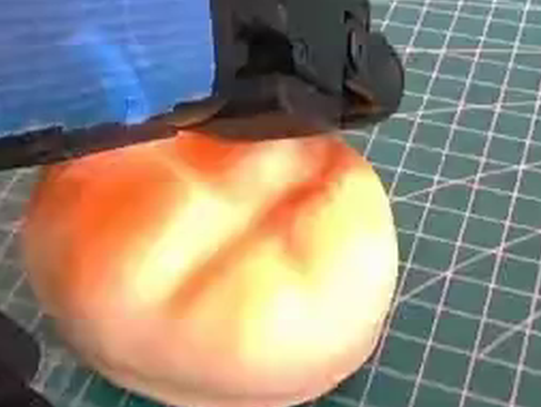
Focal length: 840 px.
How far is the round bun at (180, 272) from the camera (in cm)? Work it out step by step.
Actual size ≈ 7.4 cm
Edge pixels: (23, 268), (395, 279)
Size in pixels = sqrt((395 - 23)^2 + (279 - 268)^2) = 372 px
Depth = focal length * actual size / size in pixels = 840 * 7.4 / 372 = 16.7 cm
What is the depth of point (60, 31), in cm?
7.3
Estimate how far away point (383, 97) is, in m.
0.139
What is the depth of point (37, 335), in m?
0.196
